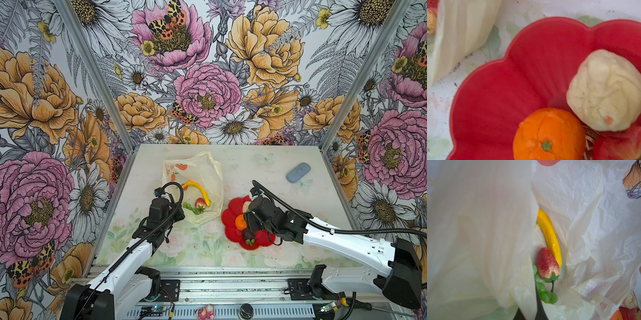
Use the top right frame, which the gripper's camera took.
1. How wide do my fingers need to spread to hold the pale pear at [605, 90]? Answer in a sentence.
In reality, the pale pear at [605, 90] is 61 millimetres wide.
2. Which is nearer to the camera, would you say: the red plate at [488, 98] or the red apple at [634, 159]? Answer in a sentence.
Of the red plate at [488, 98] and the red apple at [634, 159], the lower depth value goes to the red apple.
